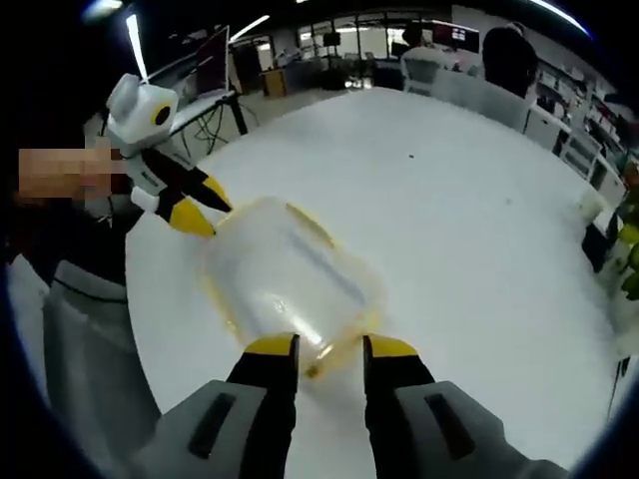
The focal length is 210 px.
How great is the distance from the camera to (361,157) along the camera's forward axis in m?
0.381

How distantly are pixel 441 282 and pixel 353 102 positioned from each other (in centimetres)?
71.7

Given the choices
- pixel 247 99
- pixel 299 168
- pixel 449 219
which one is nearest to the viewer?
pixel 449 219

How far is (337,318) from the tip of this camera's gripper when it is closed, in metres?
0.078

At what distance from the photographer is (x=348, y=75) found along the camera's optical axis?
12.109 ft

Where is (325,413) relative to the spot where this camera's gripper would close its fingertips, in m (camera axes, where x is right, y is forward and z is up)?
(-0.013, 0.017, -0.098)

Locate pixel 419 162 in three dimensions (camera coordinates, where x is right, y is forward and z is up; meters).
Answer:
(0.173, 0.352, 0.153)

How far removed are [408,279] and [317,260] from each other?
10.8 cm

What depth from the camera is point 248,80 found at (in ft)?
13.076

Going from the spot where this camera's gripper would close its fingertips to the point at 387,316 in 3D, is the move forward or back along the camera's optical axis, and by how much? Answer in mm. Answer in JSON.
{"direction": "forward", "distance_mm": 68}

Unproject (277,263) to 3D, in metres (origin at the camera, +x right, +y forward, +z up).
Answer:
(-0.062, 0.254, -0.026)

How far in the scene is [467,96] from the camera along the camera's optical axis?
59.7 cm

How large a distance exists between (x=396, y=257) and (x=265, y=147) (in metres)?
0.424

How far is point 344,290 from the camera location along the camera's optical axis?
0.724 ft

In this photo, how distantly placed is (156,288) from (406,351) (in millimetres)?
358

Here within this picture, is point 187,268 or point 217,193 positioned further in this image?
point 187,268

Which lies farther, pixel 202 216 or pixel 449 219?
pixel 449 219

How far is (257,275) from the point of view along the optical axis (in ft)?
0.809

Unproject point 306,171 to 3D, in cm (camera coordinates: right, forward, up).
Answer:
(-4.0, 37.2, 13.2)

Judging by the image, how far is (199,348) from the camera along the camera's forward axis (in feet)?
0.634

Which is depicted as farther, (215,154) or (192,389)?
(215,154)

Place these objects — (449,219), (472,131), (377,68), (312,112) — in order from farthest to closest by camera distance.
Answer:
(377,68) → (312,112) → (472,131) → (449,219)

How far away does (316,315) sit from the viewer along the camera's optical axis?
208mm

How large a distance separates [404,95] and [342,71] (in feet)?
14.471

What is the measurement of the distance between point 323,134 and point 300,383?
19.88 inches

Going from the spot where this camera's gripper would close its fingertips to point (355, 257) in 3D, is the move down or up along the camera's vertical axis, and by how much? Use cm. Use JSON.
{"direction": "up", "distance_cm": 3.8}

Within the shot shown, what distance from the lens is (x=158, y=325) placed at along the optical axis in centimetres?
21.3
